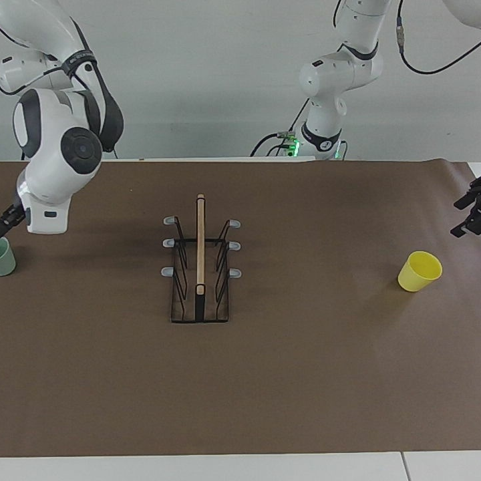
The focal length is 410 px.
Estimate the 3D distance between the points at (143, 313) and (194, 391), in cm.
21.1
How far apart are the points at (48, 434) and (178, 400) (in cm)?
25.9
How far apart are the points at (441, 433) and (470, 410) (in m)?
0.089
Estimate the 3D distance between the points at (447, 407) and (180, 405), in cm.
54.9
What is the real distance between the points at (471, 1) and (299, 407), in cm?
82.1
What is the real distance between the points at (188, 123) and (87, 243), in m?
1.033
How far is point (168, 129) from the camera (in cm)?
193.2
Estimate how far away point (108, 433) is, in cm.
80.4
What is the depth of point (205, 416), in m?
0.825
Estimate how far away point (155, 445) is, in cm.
79.0
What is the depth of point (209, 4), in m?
1.478
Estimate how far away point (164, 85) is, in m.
1.742
